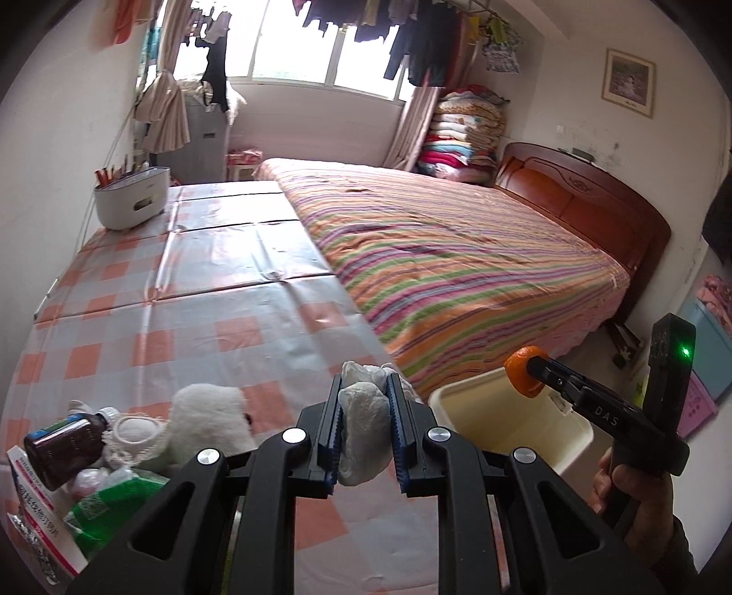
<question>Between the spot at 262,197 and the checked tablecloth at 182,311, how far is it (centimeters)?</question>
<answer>Approximately 54.0 cm.</answer>
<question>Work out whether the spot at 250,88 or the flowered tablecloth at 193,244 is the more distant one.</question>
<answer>No flowered tablecloth in view, so I can't say.</answer>
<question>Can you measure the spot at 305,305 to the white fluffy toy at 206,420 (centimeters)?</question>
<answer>~23.8 cm</answer>
